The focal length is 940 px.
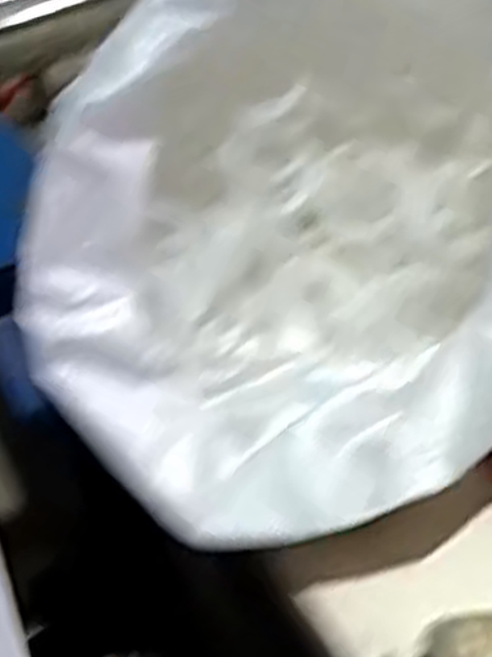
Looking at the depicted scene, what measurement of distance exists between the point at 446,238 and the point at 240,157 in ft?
0.485

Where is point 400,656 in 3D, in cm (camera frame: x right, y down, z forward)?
(7.9, 16.5, 50.3)

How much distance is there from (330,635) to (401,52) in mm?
365

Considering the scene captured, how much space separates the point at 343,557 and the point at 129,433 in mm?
138

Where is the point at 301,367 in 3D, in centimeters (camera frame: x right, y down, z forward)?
(3.5, 2.4, 60.1)

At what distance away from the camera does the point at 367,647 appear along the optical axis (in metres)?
0.508

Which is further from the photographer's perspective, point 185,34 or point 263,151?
point 263,151

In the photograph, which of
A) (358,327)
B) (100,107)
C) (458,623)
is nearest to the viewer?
(458,623)

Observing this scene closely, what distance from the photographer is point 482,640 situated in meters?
0.454

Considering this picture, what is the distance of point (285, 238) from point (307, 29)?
14.2 cm

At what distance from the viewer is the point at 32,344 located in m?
0.521

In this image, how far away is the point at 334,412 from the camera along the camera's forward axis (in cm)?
53.4

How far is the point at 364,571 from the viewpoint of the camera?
21.20 inches

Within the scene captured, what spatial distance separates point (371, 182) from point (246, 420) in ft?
0.668

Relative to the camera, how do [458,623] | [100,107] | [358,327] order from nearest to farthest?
[458,623], [100,107], [358,327]

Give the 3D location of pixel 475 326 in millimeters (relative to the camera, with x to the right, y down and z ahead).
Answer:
(127, -2, 524)

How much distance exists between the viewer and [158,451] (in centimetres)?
52.9

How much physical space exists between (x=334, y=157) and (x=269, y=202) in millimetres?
56

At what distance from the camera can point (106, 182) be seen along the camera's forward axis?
1.755ft

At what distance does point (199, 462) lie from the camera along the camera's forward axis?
53.5 cm

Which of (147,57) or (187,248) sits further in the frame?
(187,248)

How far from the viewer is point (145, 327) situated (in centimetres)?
55.1

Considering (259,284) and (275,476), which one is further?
(259,284)
